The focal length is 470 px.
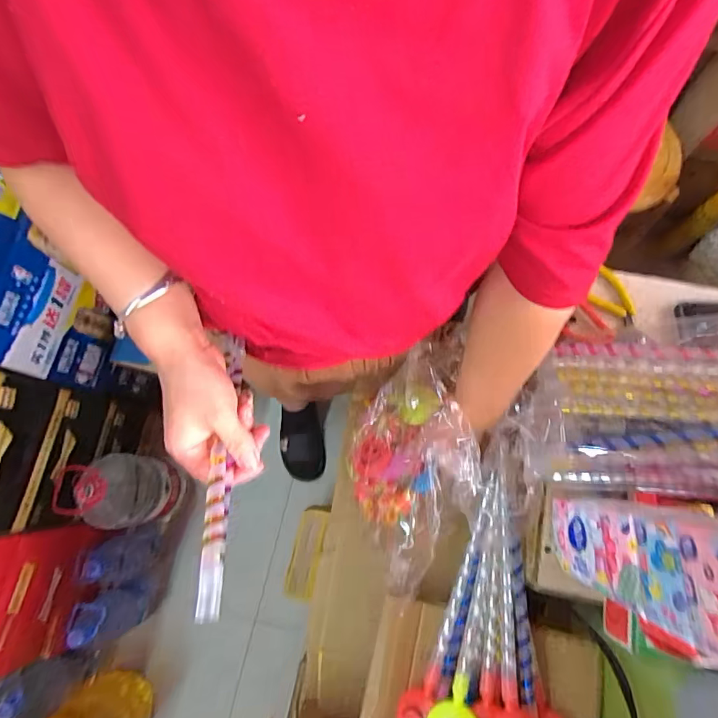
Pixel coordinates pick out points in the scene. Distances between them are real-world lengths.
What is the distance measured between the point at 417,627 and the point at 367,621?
0.204ft

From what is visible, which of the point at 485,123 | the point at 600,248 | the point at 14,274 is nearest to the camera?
the point at 485,123

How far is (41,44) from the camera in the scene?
0.199 m

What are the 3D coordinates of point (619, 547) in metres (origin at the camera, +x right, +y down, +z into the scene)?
(0.208, 0.149, 0.362)

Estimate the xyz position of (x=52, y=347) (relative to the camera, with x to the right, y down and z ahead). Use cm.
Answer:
(-57.2, -2.2, 92.0)

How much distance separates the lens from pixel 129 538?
1197mm

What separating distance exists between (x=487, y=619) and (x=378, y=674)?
0.140 meters

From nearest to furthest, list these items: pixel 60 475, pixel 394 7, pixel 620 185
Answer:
pixel 394 7 → pixel 620 185 → pixel 60 475

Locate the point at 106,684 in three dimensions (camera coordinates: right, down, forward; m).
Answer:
(-0.585, 0.763, 1.149)

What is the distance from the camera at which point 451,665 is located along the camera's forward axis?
0.524m

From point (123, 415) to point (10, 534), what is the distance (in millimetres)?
342

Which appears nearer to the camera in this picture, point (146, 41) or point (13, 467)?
point (146, 41)

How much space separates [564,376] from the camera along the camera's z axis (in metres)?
0.512

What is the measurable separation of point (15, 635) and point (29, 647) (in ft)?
0.237

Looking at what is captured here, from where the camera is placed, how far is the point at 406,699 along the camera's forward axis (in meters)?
0.518

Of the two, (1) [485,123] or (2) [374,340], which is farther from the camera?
(2) [374,340]

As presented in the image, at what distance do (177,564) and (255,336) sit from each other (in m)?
1.127

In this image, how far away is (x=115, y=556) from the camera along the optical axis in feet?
3.857

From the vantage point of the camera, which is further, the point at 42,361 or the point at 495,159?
the point at 42,361

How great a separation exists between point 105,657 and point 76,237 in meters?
1.223

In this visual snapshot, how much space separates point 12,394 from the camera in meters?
0.844

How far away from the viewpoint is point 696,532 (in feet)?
0.896

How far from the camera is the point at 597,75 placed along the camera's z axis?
197 mm
